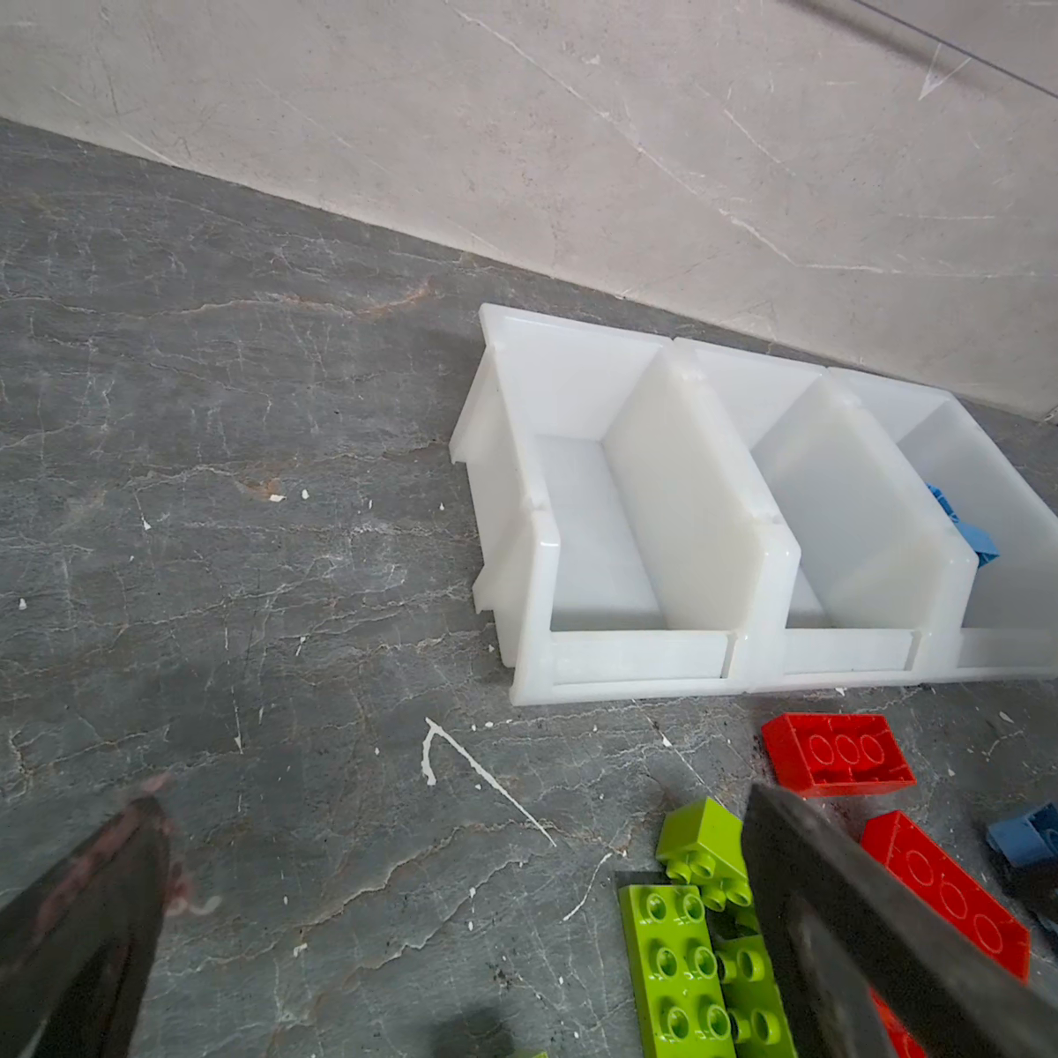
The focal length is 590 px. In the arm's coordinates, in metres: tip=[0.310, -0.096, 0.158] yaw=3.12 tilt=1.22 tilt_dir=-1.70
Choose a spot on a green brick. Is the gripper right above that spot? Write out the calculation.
Green brick: at (674, 964)
Going straight down, the gripper lands at: (337, 971)
Error right in the image ≈ 0.120 m
Error up in the image ≈ 0.003 m
Image right, in the arm's axes = (cos(yaw), sin(yaw)) = (cos(3.12), sin(3.12)) = (-1.000, 0.022)
Image up, in the arm's axes = (-sin(yaw), cos(yaw)) = (-0.022, -1.000)
Move = error right · image right + error up · image up = 0.120 · (-1.000, 0.022) + 0.003 · (-0.022, -1.000) = (-0.120, 0.000) m
Goal = tip + move = (0.310, -0.096) + (-0.120, 0.000) = (0.190, -0.096) m
Distance to move = √((-0.120)² + 0.000²) = 0.120 m
Lined up (within 0.02 m)? 0.120 ≥ 0.02, so no
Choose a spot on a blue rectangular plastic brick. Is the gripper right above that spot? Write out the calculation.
Blue rectangular plastic brick: at (1032, 835)
Going straight down, the gripper lands at: (337, 971)
Error right in the image ≈ 0.329 m
Error up in the image ≈ 0.053 m
Image right, in the arm's axes = (cos(yaw), sin(yaw)) = (cos(3.12), sin(3.12)) = (-1.000, 0.022)
Image up, in the arm's axes = (-sin(yaw), cos(yaw)) = (-0.022, -1.000)
Move = error right · image right + error up · image up = 0.329 · (-1.000, 0.022) + 0.053 · (-0.022, -1.000) = (-0.330, -0.046) m
Goal = tip + move = (0.310, -0.096) + (-0.330, -0.046) = (-0.020, -0.142) m
Distance to move = √((-0.330)² + (-0.046)²) = 0.333 m
Lined up (within 0.02 m)? 0.333 ≥ 0.02, so no
